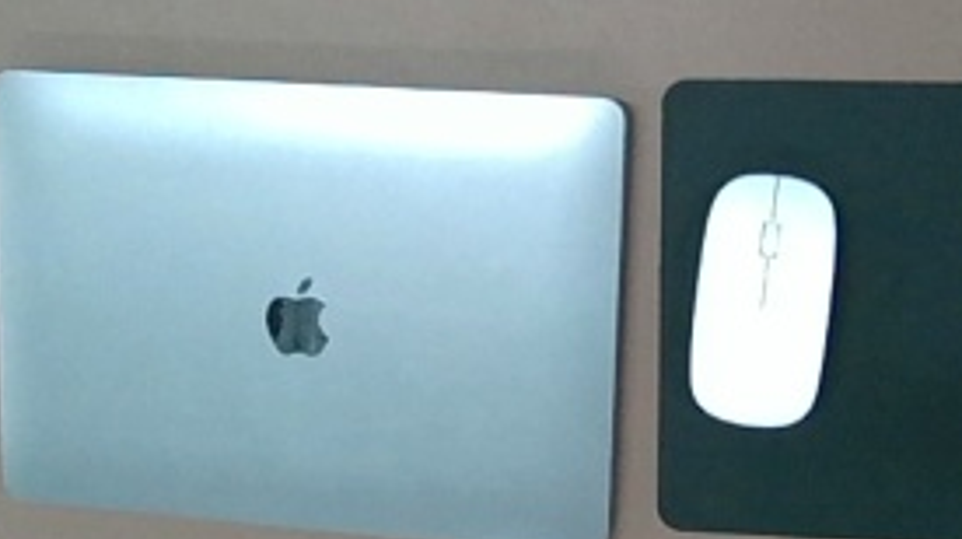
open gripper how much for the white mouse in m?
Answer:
Approximately 0.057m.
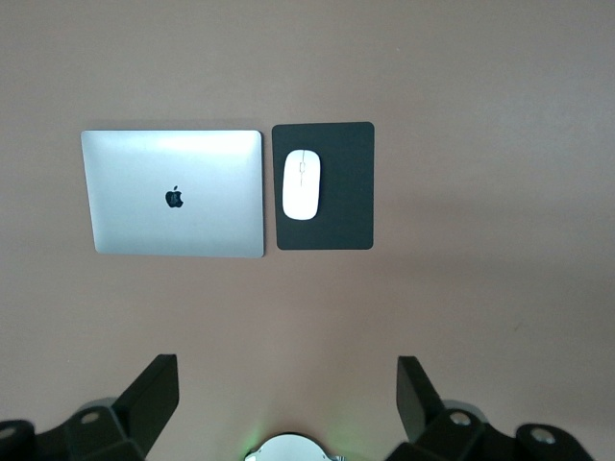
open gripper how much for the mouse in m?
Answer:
Approximately 0.059m.
